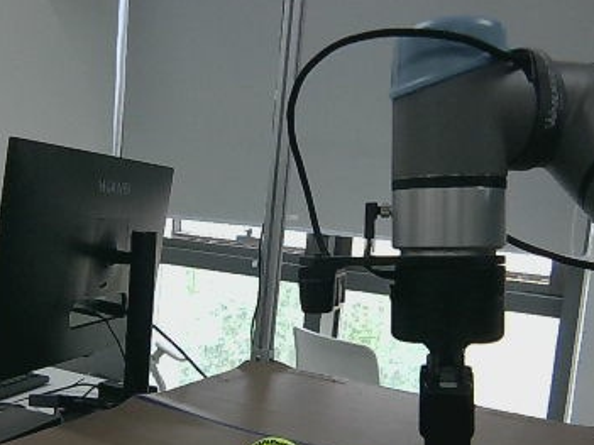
Out of the spot at (87,232) and the spot at (447,357), closest to the camera is the spot at (447,357).
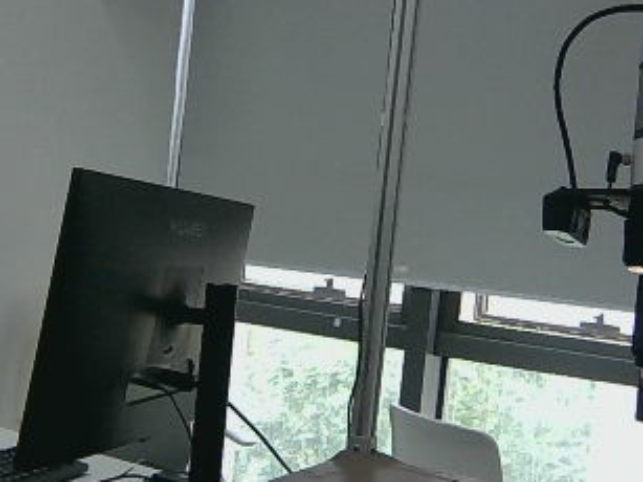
Out of the spot at (51,53) and the spot at (202,445), closest to the camera is the spot at (202,445).
